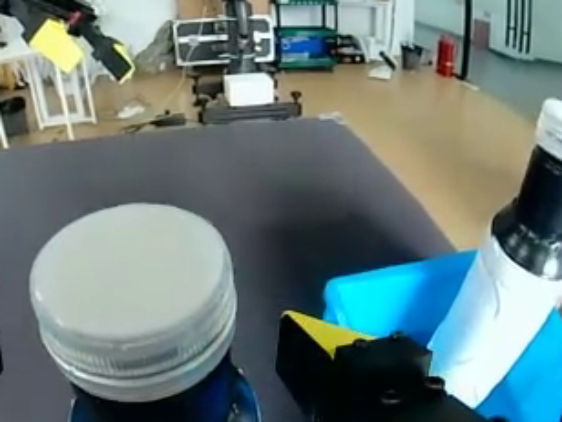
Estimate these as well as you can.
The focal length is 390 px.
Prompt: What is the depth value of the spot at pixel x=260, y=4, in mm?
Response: 3137mm

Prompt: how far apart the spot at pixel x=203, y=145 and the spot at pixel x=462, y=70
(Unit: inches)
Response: 161.9in

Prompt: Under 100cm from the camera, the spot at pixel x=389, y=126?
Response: no

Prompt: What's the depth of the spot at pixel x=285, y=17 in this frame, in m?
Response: 3.725m

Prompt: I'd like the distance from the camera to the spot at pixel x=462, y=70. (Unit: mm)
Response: 3744mm

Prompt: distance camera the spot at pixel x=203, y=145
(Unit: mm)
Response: 555mm

